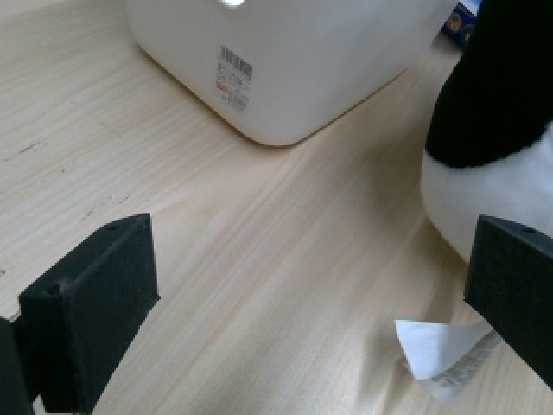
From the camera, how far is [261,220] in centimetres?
22.8

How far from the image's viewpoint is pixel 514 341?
0.083 meters

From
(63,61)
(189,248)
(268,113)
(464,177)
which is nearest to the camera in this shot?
(464,177)

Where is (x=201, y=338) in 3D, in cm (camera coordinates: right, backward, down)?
(-3.6, -18.1, 6.3)

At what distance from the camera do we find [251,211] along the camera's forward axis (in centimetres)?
23.0

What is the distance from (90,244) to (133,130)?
184 mm

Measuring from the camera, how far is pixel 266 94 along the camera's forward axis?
0.717 feet

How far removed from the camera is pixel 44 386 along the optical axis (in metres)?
0.065

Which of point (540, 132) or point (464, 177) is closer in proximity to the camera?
point (540, 132)

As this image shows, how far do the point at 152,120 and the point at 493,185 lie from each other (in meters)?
0.207

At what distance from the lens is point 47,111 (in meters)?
0.237

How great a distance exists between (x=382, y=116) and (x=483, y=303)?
248 mm

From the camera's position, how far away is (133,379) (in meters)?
0.165

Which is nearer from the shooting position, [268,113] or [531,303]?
[531,303]

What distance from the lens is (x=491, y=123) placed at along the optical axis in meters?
0.163

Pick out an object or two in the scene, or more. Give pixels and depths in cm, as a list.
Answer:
- plush panda (552, 147): 15.2 cm

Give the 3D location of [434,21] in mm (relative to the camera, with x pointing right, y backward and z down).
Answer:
(131, -308, -154)

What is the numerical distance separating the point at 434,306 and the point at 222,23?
8.00 inches
